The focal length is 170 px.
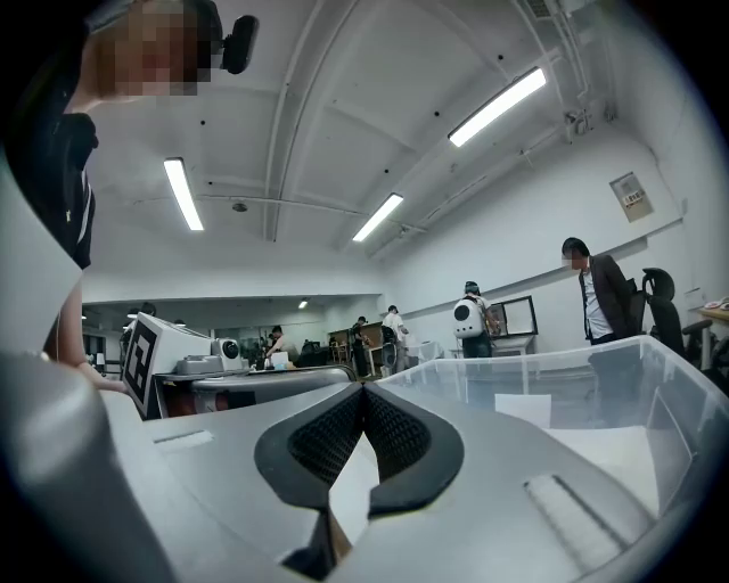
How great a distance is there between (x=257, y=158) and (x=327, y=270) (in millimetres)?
2490

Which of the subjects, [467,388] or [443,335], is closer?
[467,388]

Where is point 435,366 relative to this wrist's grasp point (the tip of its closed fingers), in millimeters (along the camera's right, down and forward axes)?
(251, 189, 437)

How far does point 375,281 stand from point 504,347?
3.259 m

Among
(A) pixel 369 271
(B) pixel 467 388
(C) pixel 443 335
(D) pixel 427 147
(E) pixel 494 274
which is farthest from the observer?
(A) pixel 369 271

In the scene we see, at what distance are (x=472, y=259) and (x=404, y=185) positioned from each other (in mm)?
1603

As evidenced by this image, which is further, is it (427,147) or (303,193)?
(303,193)

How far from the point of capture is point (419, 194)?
8.392ft

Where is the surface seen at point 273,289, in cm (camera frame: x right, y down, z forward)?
(-175.0, -11.2, 311.3)

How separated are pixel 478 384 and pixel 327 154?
2.640 metres

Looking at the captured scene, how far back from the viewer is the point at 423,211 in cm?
285.4

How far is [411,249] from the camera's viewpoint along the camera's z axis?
3688 mm

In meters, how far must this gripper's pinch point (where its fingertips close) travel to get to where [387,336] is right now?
3.200

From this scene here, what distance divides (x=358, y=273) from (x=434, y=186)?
8.246 feet

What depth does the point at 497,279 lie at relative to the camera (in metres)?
2.246

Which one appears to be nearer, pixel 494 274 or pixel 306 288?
pixel 494 274

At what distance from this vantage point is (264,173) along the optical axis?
1.928 m

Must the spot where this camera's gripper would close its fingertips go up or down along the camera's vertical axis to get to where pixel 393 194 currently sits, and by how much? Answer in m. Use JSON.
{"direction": "up", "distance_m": 1.327}

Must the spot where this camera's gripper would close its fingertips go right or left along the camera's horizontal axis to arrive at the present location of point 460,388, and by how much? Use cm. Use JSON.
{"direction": "right", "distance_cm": 31.4}

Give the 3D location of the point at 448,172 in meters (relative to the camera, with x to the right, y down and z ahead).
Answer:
(1.257, -1.850, 2.117)

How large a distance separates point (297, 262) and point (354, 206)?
5.361 feet

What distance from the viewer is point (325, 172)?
2102 mm

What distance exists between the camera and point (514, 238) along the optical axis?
1952 millimetres

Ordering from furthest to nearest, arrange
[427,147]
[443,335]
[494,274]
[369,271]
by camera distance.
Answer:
[369,271] → [443,335] → [494,274] → [427,147]

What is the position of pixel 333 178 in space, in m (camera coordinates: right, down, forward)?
(-0.457, -1.720, 2.220)

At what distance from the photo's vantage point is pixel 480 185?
2.103 m

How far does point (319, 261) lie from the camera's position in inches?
146.92
